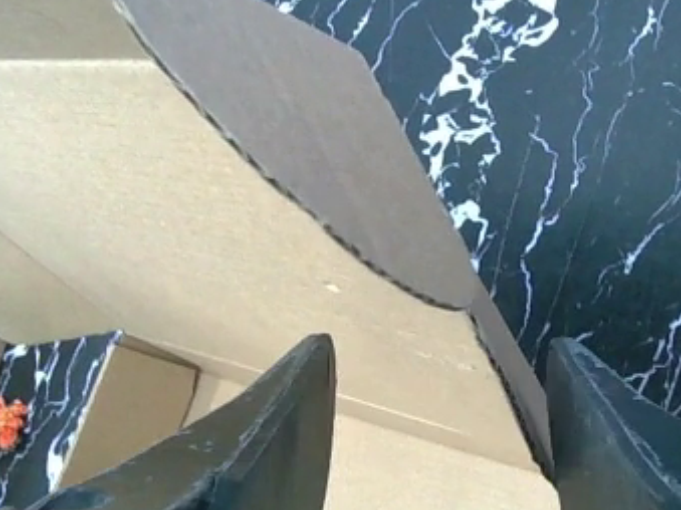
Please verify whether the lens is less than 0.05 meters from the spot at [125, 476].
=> No.
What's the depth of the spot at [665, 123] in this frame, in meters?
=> Roughly 0.349 meters.
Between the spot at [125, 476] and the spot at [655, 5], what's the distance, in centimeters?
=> Roughly 37.0 centimeters.
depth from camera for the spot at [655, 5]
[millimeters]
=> Roughly 375 millimeters.
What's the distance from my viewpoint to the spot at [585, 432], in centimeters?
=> Roughly 10.9 centimeters.
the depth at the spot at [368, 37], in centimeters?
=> Roughly 48.1 centimeters.
